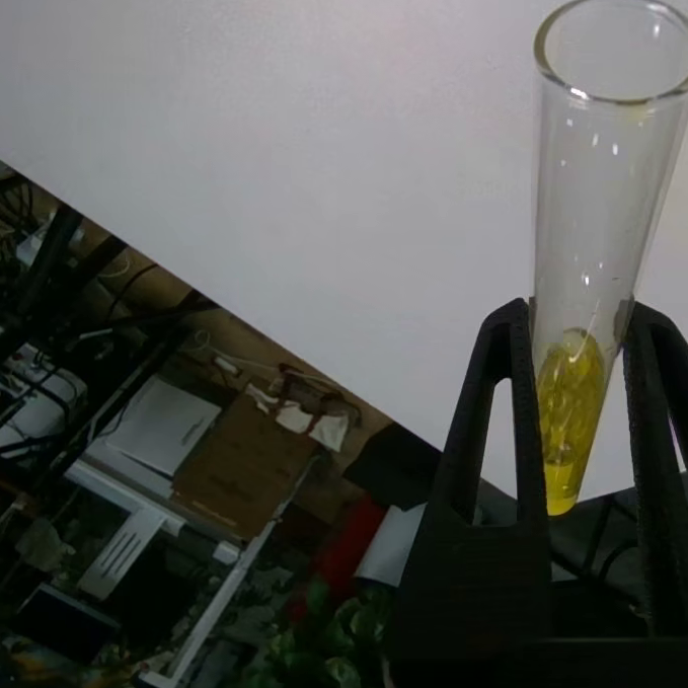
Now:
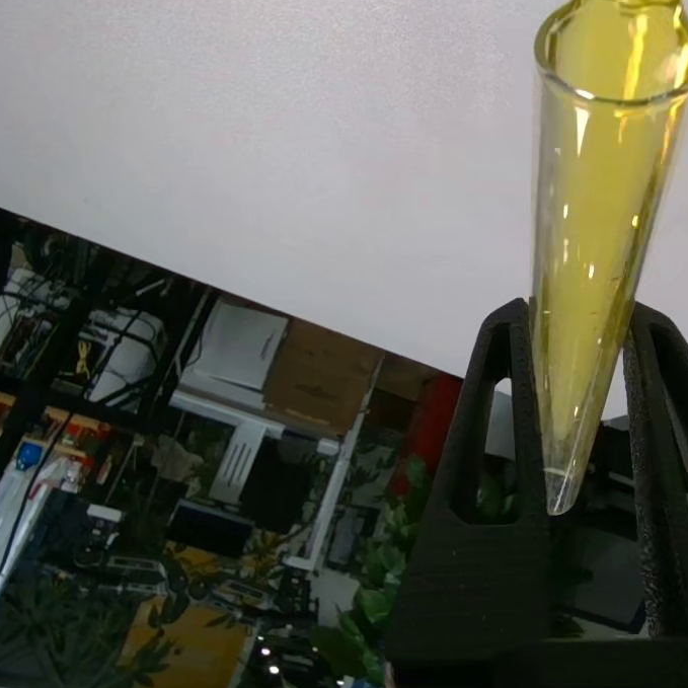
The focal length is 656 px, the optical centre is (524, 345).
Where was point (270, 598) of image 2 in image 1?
out of view
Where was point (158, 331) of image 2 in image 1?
[79, 395]
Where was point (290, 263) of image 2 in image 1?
[289, 271]
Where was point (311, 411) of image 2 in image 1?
[220, 508]
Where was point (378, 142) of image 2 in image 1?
[426, 139]
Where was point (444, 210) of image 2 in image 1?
[465, 223]
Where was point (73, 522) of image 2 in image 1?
out of view
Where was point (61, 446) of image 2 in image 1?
out of view
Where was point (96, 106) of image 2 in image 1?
[165, 66]
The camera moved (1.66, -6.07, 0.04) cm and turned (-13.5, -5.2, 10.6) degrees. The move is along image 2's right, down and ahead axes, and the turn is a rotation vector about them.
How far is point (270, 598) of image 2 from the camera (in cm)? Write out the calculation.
In image 1: out of view, so can't triangulate
Estimated depth ≈ 261.6 cm
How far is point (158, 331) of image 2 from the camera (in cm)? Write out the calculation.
In image 1: (79, 395)
Lens distortion: small
With the camera's turn undone = (79, 395) rotated by (13.5, 5.2, -10.6) degrees = (164, 313)
Shift in y = 313 − 331 = -18 px
Pixels from centre = 313 − 345 = -32 px
Depth = (focal length × move down − pixels from centre × move ahead) / shift = (656 × (-6.07) − (-32) × 0.04) / (-18) = (-3981.92 − (-1.28)) / (-18) = -3980.64 / (-18) = 221.1 cm
